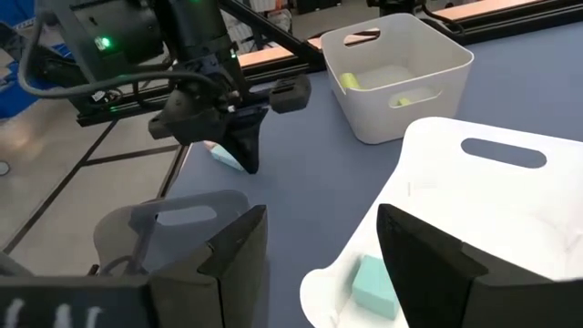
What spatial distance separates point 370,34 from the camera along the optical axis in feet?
1.427

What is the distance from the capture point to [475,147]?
317 mm

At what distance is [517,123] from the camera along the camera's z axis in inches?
12.91

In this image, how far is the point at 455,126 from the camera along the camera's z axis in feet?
0.773

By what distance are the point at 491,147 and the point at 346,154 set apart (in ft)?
0.506

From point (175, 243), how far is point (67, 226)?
1.781 meters

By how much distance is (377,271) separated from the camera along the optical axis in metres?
0.211

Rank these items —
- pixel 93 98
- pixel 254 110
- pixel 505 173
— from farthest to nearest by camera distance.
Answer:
1. pixel 93 98
2. pixel 254 110
3. pixel 505 173

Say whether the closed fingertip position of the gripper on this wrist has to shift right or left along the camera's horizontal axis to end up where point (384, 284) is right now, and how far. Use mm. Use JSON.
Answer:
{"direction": "right", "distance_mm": 54}

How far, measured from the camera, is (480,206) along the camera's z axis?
26.1cm

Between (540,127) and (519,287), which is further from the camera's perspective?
(540,127)

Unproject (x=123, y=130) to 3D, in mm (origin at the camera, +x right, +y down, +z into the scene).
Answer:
(-1335, -273, 2312)

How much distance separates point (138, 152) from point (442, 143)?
2132mm

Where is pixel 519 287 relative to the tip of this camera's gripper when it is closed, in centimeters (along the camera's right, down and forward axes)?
(2.7, 0.1, -6.2)

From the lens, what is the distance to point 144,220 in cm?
25.8

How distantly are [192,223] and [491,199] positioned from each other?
264 millimetres

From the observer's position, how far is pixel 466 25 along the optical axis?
496mm

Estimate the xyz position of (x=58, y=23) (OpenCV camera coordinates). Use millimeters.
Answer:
(-163, -99, 203)

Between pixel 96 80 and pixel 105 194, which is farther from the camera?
pixel 105 194

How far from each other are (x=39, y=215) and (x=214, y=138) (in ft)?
6.956

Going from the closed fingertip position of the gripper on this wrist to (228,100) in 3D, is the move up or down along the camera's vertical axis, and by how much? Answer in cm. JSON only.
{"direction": "up", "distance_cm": 7.6}

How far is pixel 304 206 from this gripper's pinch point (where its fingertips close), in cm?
20.6

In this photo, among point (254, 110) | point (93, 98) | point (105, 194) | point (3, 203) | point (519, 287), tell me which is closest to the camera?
point (519, 287)

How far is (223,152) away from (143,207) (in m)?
0.156

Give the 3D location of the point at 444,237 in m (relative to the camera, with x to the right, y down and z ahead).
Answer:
(0.040, 0.019, 0.076)

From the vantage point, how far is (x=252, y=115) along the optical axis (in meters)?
0.296
